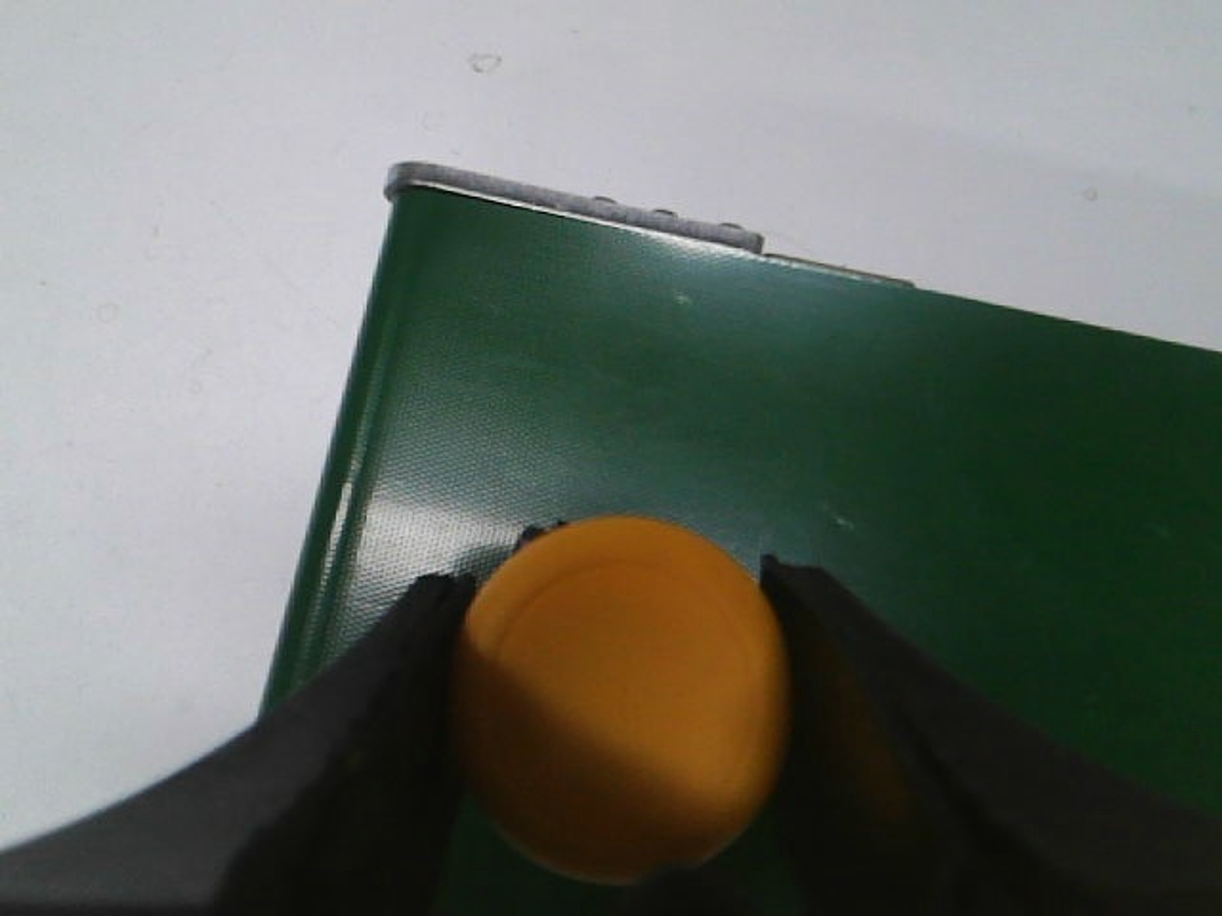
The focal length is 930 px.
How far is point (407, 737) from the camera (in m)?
0.093
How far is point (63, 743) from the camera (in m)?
0.240
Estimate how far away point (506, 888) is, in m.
0.173
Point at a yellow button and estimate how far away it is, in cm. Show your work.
Location: (621, 682)
Edge pixels: (453, 700), (787, 700)
Size in the image = 787 - 453 = 334 px
Actual size ≈ 3.8 cm
Distance = focal length · actual size / size in the image = 930 · 3.8 / 334 = 10.6 cm
